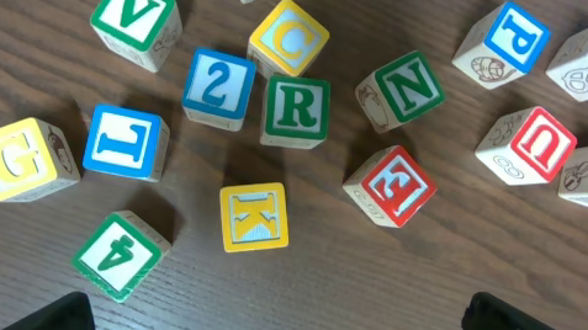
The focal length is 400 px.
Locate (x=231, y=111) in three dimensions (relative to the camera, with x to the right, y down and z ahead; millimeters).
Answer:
(-30, -25, 187)

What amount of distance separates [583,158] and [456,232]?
0.08 metres

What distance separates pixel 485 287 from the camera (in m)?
0.23

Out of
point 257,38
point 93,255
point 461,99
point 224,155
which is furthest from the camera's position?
point 461,99

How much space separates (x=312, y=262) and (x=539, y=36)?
0.17 m

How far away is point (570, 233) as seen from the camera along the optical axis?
0.802ft

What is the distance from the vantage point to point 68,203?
199 mm

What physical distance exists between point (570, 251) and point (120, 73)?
278 mm

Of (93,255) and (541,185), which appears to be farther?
(541,185)

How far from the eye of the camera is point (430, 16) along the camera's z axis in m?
0.24

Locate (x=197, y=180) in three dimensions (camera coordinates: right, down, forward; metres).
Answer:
(-0.051, 0.008, 0.211)

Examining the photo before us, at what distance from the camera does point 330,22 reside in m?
0.23

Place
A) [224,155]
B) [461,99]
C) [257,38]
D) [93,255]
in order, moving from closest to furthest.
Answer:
[93,255], [257,38], [224,155], [461,99]

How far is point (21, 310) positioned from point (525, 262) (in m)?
0.28

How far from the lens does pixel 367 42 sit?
23.5 cm

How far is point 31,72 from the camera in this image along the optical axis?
0.20 m

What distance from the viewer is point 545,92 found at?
0.25 meters

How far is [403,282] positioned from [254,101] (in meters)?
0.13

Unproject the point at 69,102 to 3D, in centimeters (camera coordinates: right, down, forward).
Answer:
(-11.7, -3.3, 20.4)

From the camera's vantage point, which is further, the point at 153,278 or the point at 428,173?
the point at 428,173

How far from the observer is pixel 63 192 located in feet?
0.65

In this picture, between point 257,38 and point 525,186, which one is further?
point 525,186
